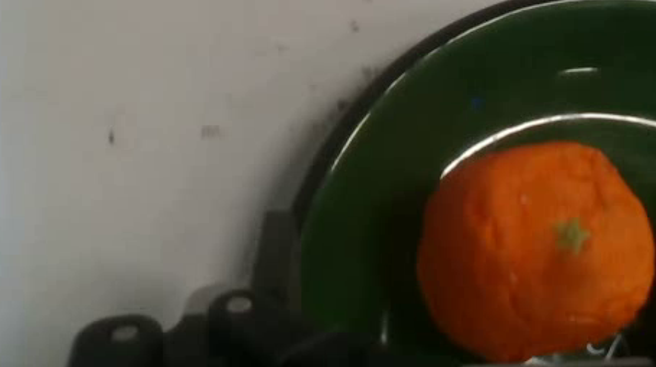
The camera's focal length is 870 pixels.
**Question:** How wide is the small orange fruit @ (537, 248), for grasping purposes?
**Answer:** 6.1 cm

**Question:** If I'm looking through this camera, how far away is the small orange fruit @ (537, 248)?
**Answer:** 21.3 cm

